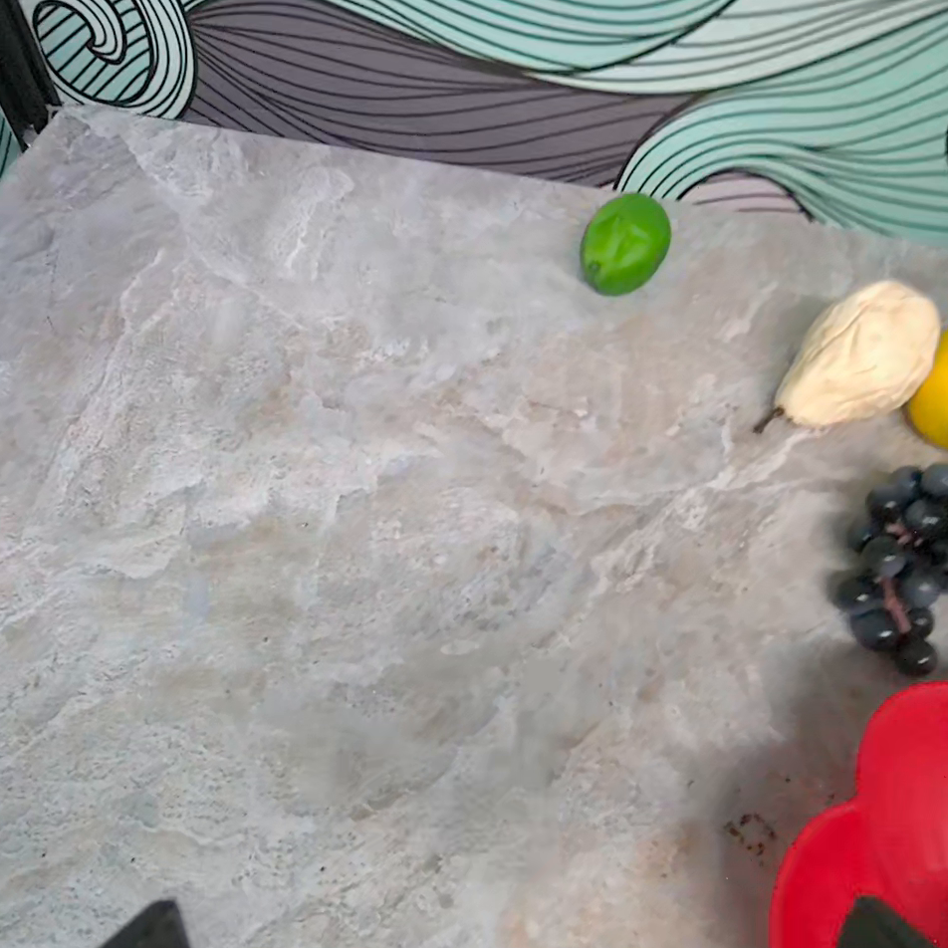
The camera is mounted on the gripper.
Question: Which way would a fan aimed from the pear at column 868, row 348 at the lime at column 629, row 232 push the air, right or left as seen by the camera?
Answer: Left.

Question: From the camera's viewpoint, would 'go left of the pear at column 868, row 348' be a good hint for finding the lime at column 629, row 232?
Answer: Yes.

